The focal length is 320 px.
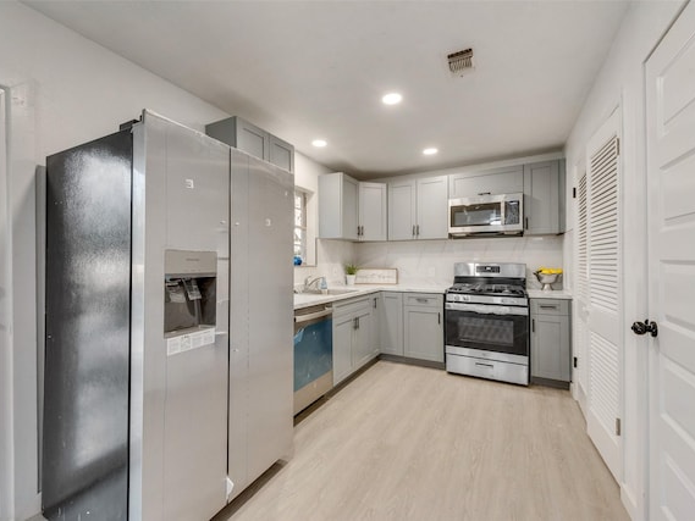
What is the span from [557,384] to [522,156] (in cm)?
254

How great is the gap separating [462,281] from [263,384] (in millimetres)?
3094

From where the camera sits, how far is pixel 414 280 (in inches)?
179

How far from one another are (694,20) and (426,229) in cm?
308

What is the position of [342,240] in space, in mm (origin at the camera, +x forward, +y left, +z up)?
(4547, 78, 282)

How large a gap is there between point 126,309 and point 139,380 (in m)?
0.28

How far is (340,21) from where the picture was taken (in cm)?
166

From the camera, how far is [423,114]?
106 inches

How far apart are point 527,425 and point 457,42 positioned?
2.72m

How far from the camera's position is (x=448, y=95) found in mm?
2413

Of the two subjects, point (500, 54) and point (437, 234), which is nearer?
point (500, 54)

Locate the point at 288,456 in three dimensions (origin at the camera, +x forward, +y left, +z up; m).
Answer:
(2.06, 0.39, -1.29)

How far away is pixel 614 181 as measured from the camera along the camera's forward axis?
1.79m

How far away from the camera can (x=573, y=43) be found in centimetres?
188

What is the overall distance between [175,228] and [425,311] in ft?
10.0

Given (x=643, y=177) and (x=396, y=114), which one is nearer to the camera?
(x=643, y=177)

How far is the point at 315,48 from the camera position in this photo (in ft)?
6.10

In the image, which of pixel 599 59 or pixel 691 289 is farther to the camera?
pixel 599 59

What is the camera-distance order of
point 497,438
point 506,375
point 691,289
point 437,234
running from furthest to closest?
point 437,234, point 506,375, point 497,438, point 691,289

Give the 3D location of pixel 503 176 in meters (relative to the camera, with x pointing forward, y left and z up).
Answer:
(3.71, -1.80, 0.97)

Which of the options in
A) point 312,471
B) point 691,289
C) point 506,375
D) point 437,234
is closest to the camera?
point 691,289

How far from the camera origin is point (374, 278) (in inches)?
185

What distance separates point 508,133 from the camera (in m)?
3.14
